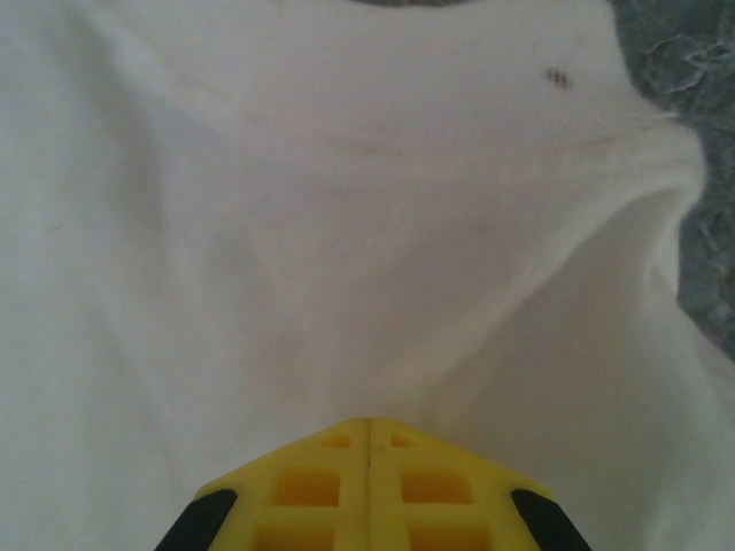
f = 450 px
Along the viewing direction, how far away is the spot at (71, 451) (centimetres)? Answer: 11.7 cm
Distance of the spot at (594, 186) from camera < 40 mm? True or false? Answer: false
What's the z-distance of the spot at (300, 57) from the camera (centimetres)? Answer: 9.5 cm
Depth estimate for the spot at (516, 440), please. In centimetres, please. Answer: 9.7 cm
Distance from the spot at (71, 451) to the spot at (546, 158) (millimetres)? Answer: 136 mm
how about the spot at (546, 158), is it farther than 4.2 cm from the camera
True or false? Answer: true
